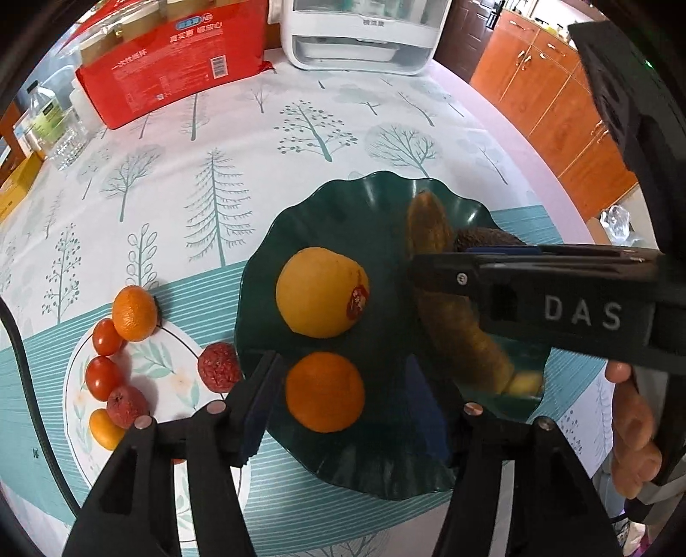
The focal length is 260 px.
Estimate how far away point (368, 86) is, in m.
0.311
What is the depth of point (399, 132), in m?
0.271
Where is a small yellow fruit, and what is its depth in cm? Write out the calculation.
Pixel: (322, 288)
Edges: (278, 278), (362, 310)
Span in pixels = √((362 - 278)² + (310 - 278)²) = 90 px
True span ≈ 5.1 cm
Distance = focal length × true span / span in pixels = 260 × 5.1 / 90 = 14.7 cm
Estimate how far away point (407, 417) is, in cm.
16.0
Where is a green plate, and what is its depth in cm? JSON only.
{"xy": [384, 457], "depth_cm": 14.1}
